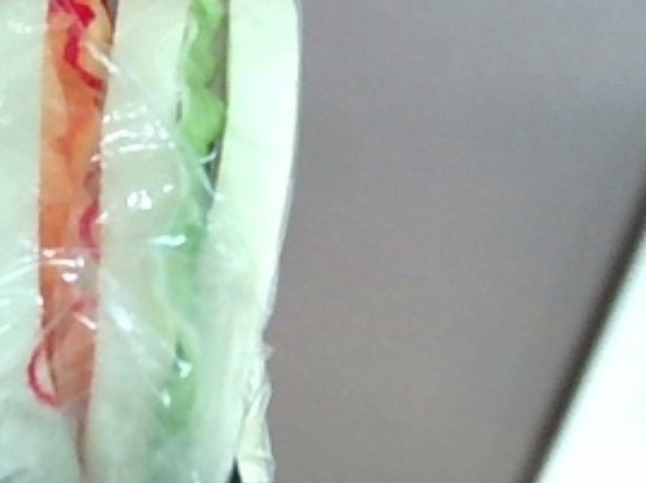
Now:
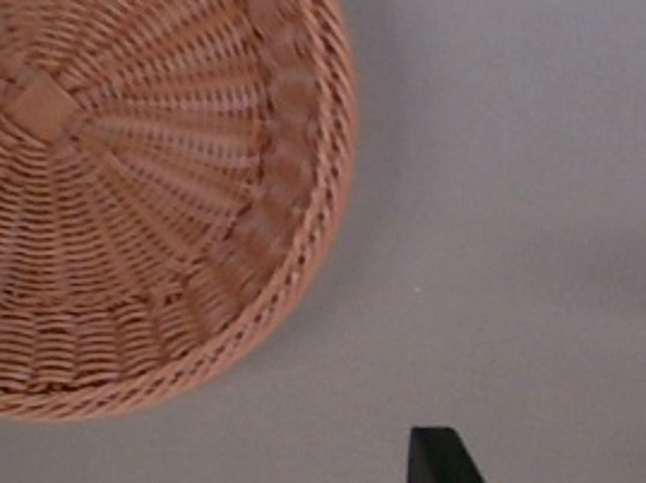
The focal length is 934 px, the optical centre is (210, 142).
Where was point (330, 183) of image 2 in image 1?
out of view
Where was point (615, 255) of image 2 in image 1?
[347, 354]
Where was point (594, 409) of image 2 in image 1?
out of view
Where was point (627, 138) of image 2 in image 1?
[367, 227]
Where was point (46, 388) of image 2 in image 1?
out of view
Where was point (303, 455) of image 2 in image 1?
out of view
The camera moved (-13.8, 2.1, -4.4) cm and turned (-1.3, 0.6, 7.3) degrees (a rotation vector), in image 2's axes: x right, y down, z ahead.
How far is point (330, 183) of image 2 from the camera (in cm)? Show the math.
In image 1: out of view, so can't triangulate
Depth ~ 41.4 cm
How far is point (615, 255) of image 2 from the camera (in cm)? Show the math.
In image 1: (347, 354)
Lens distortion: small
Corrected for the turn = (347, 354) rotated by (1.3, -0.6, -7.3) degrees = (361, 313)
Disparity in x = 361 - 615 = -254 px
Pixels from centre = 361 - 210 = 151 px
Depth = (focal length * move right - pixels from centre * move ahead) / disparity = (934 * (-13.8) - 151 * (-4.4)) / (-254) = (-12889.2 - (-664.4)) / (-254) = -12224.8 / (-254) = 48.1 cm
